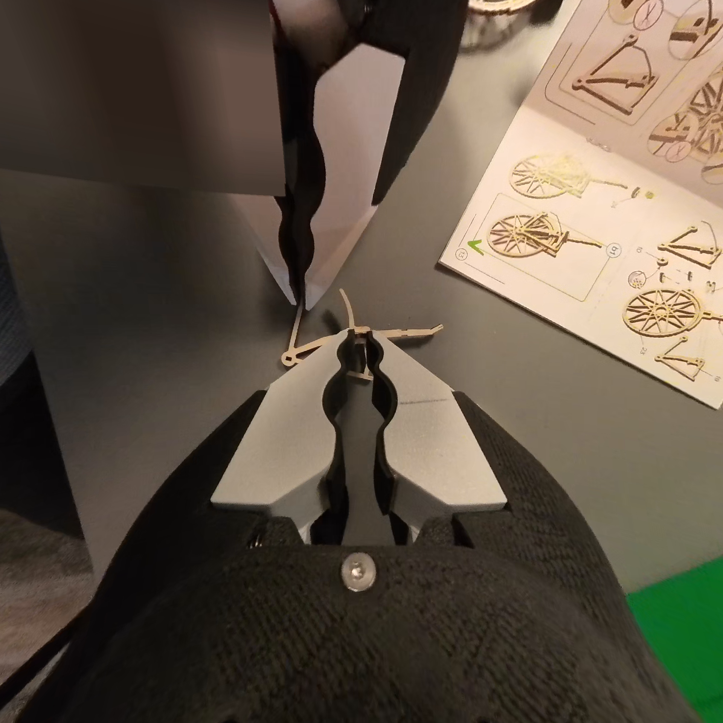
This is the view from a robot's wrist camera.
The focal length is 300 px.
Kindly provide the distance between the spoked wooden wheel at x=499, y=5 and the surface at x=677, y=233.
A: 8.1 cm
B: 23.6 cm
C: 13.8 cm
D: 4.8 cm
C
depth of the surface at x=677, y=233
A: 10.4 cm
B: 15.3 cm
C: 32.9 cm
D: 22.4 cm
B
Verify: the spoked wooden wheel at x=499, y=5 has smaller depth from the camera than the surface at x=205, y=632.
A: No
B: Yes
A
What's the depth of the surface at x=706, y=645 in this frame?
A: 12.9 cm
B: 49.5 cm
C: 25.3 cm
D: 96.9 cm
A
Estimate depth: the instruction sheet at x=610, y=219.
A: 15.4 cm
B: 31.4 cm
A
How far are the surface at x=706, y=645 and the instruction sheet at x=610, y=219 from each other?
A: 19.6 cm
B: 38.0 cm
A
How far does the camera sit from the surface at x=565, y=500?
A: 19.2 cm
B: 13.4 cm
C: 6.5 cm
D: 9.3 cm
C
